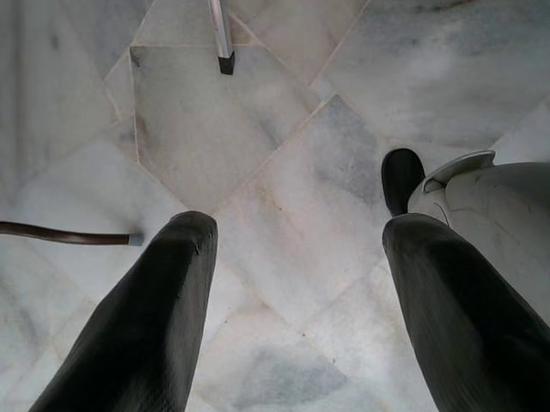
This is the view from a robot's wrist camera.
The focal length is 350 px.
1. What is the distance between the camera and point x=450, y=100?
57.0 cm
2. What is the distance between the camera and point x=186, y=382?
7.0 cm
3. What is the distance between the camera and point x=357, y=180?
60.5 cm
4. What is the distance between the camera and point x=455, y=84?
56.6 cm
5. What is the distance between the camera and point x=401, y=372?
64.4 cm
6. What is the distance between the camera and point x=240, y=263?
64.6 cm
